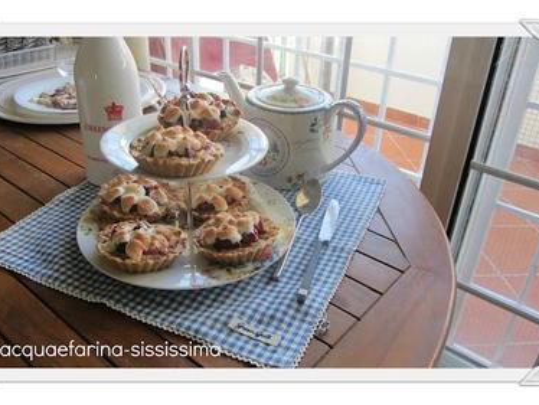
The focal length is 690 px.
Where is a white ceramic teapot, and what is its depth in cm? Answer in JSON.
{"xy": [294, 128], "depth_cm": 94.6}
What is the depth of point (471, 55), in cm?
117.5
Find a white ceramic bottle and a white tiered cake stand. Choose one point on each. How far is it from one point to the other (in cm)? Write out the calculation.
White ceramic bottle: at (104, 95), depth ≈ 94.7 cm
White tiered cake stand: at (192, 261), depth ≈ 83.7 cm
Offset across the image ≈ 25.5 cm
Depth offset = 94.7 - 83.7 = 11.0 cm
Total distance = √(offset across the image² + depth offset²) = √(25.5² + 11.0²) = 27.8 cm
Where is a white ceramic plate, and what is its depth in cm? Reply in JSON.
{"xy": [198, 264], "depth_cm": 83.2}
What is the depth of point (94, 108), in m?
0.952
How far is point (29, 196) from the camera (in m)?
0.985
